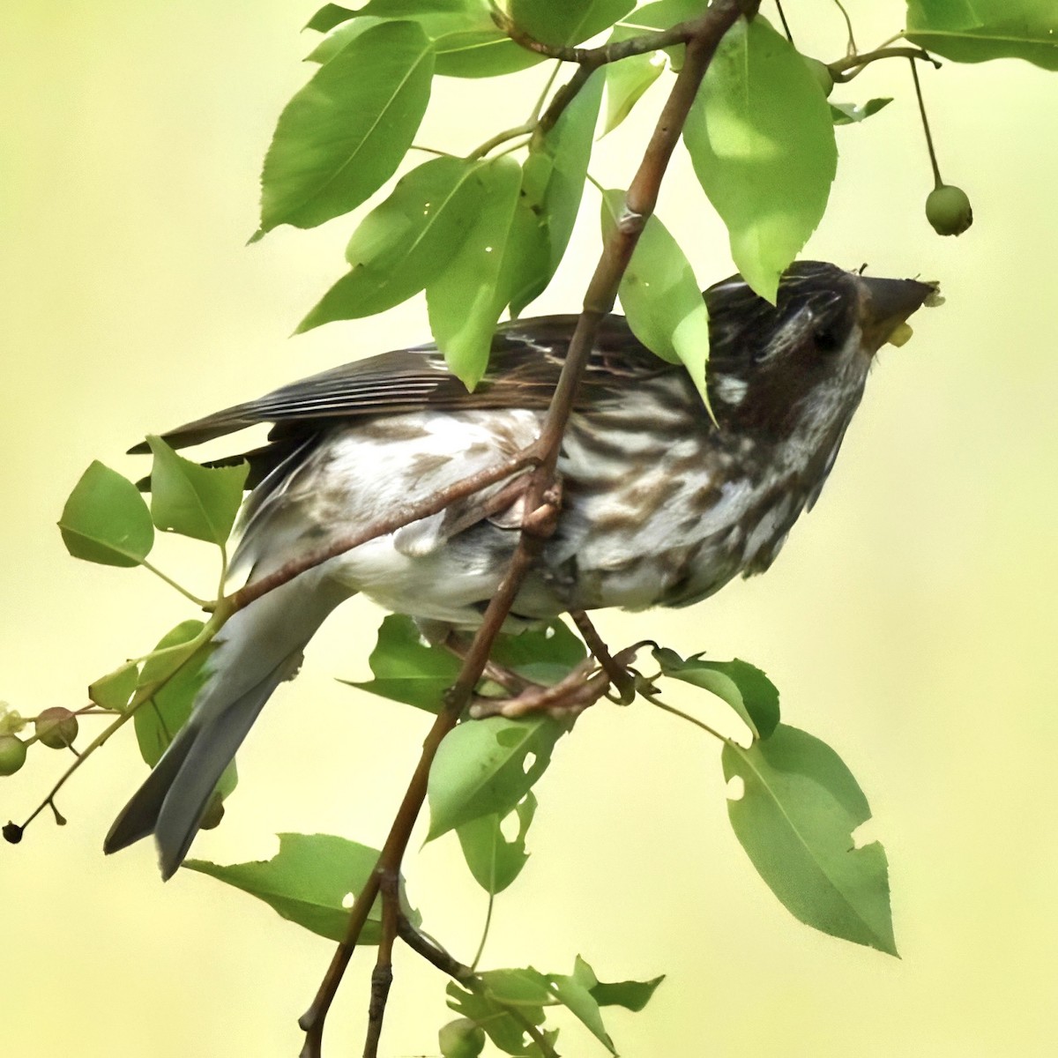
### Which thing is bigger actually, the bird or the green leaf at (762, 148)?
By real-world size, the winner out of the bird and the green leaf at (762, 148) is the bird.

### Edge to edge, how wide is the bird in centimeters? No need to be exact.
The bird has a width of 5 cm.

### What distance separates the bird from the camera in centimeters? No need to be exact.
From where the picture was taken, the bird is about 33 cm away.

